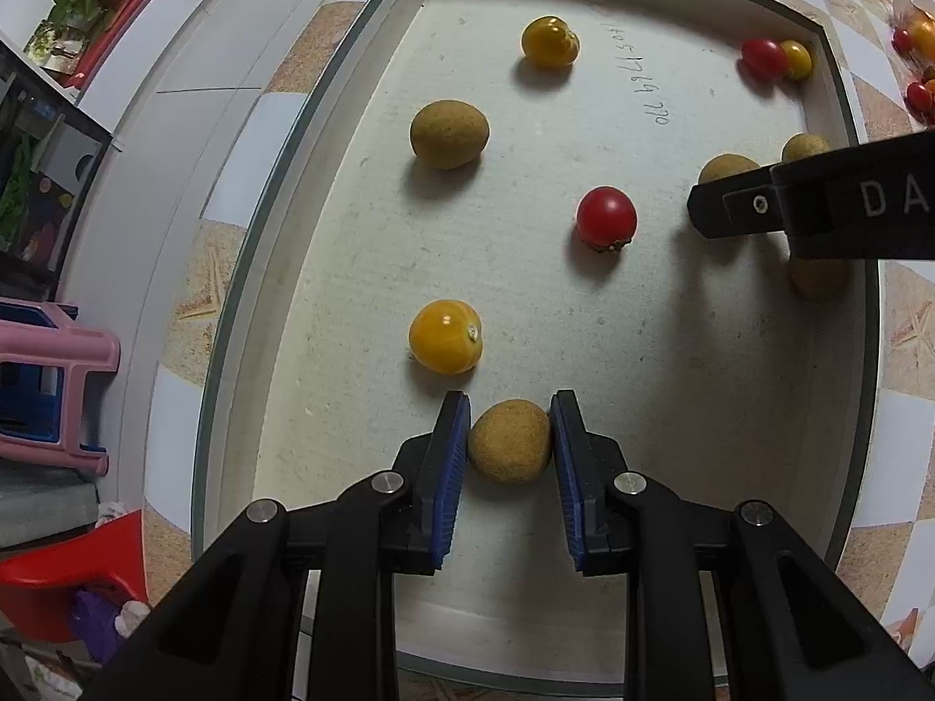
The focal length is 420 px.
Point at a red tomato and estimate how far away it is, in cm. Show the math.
Location: (606, 220)
Edges: (606, 186), (606, 249)
Apparent size = 249 − 186 = 63 px
Real size ≈ 2.0 cm
Distance = focal length × real size / apparent size = 420 × 2.0 / 63 = 13.3 cm
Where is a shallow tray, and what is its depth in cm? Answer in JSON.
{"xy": [734, 391], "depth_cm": 13.1}
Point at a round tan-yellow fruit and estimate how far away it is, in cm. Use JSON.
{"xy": [448, 131], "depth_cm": 12.6}
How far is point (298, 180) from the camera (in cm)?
12.4
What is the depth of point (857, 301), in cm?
11.6
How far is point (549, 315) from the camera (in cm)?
13.5
